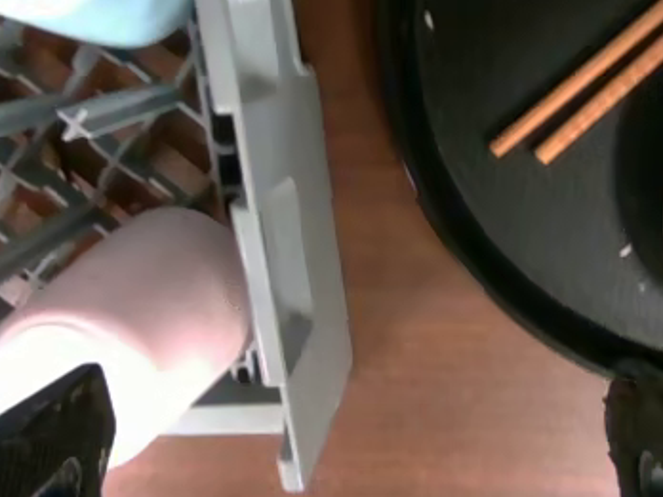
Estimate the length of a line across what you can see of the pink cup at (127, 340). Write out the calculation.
True size ≈ 6.2 cm
Edge pixels: (70, 266), (183, 412)
Size in the image = √((183 − 70)² + (412 − 266)²) = 185 px
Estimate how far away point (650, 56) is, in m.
0.266
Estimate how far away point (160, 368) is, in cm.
19.1
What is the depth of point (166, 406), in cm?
19.5
